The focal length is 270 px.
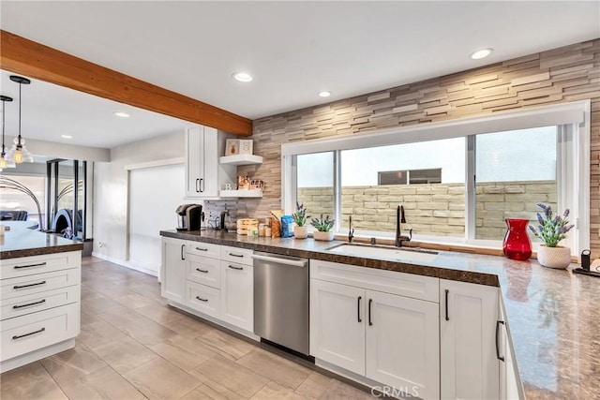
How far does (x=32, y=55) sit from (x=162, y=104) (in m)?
0.90

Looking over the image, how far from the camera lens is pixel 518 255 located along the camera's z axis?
1.90 m

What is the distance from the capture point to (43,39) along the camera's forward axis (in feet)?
5.77

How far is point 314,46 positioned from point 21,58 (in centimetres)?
188

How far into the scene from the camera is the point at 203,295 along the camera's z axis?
292 cm

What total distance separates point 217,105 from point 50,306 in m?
2.40

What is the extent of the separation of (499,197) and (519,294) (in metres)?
1.17

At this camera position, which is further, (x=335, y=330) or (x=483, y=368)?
(x=335, y=330)

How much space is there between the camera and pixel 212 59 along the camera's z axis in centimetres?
203

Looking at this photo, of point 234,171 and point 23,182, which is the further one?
point 23,182

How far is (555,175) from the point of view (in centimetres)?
195

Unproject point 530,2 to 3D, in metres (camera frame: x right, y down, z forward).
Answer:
(1.21, -1.04, 1.43)

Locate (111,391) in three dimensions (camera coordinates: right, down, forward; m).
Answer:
(-1.32, 1.33, 1.89)

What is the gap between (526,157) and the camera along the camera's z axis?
2059mm

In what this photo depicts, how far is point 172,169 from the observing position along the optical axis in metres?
4.66

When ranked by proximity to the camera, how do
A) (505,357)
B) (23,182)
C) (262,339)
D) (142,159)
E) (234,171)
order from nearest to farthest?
(505,357) → (262,339) → (234,171) → (142,159) → (23,182)

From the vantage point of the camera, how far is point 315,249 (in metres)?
2.23

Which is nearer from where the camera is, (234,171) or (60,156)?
(234,171)

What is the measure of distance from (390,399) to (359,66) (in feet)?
7.89

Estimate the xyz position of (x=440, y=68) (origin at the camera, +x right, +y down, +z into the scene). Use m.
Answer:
(1.10, -1.03, 2.13)

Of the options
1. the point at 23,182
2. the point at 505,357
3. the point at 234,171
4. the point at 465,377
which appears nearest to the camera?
the point at 505,357

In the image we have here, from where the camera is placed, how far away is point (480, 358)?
1.52 metres

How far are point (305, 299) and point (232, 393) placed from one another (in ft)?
2.65
